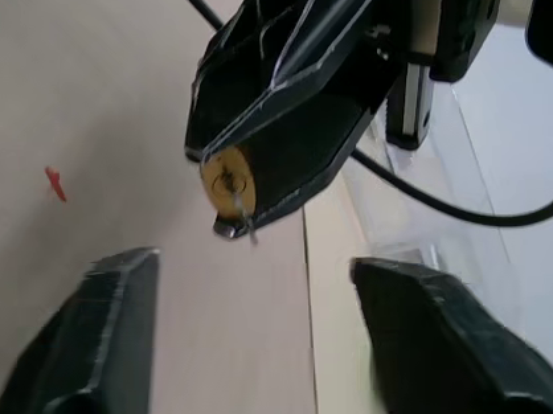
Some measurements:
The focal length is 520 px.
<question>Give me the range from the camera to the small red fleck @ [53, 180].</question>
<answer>~21.1 centimetres.</answer>
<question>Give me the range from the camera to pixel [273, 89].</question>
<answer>~9.6 centimetres.</answer>
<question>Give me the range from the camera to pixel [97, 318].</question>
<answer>~6.7 centimetres.</answer>
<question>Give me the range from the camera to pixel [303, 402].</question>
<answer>~33.1 centimetres.</answer>
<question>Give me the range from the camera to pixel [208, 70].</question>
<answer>~10.6 centimetres.</answer>
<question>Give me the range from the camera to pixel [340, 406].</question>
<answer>~36.2 centimetres.</answer>
